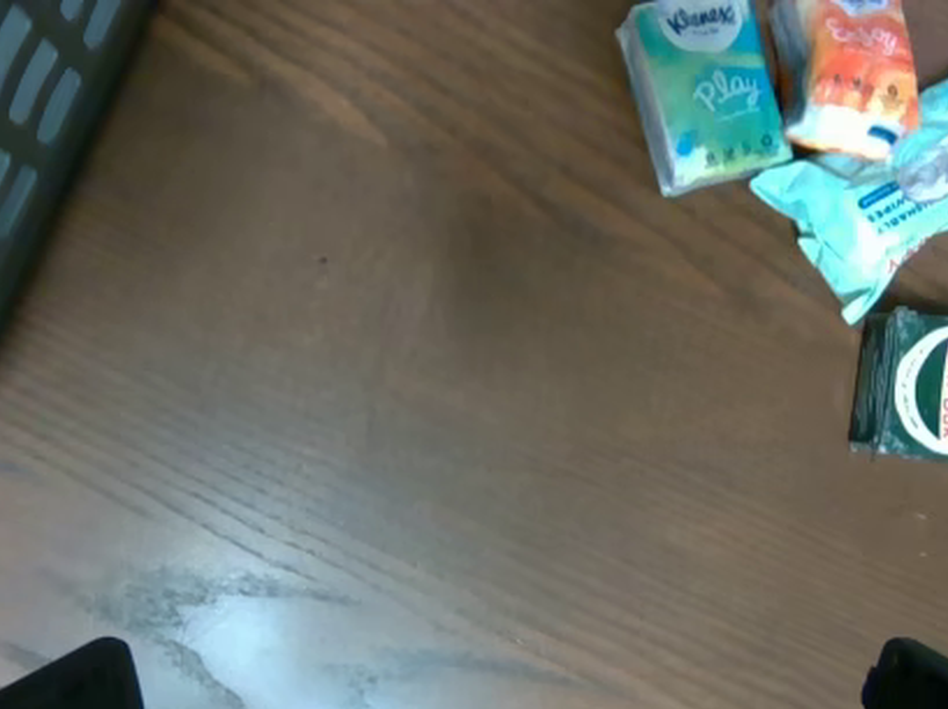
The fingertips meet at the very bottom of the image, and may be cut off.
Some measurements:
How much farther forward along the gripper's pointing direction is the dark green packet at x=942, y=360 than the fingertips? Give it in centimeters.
23.0 centimeters

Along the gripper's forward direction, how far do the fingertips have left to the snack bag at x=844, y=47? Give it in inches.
9.9 inches

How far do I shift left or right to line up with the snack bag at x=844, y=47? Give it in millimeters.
right 134 millimeters

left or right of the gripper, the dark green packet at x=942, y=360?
right

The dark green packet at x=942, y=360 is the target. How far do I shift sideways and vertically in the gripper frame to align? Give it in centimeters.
right 19.2 centimeters and down 4.7 centimeters

